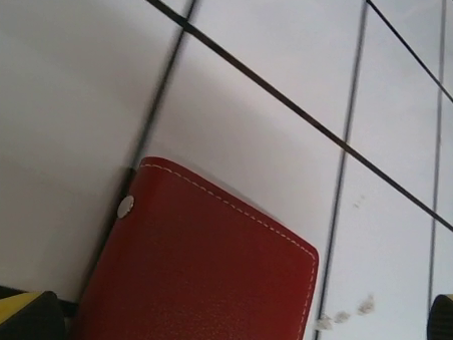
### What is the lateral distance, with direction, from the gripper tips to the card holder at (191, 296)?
left by 15 mm

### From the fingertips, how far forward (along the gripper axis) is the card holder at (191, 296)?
13 mm

